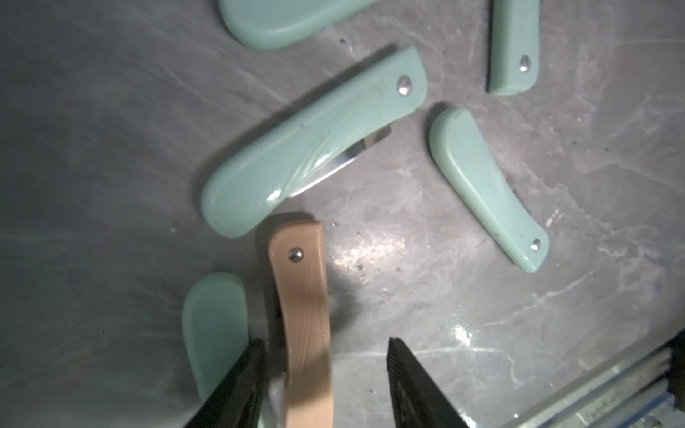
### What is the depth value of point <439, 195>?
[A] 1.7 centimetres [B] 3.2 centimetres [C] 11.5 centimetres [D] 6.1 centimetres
[C] 11.5 centimetres

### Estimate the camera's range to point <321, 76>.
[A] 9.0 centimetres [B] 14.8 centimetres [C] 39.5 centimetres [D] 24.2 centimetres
[A] 9.0 centimetres

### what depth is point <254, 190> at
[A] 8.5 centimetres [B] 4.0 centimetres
[A] 8.5 centimetres

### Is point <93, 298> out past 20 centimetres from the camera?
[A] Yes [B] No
[B] No

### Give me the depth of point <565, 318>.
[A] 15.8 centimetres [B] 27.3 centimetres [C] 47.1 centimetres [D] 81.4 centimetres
[A] 15.8 centimetres

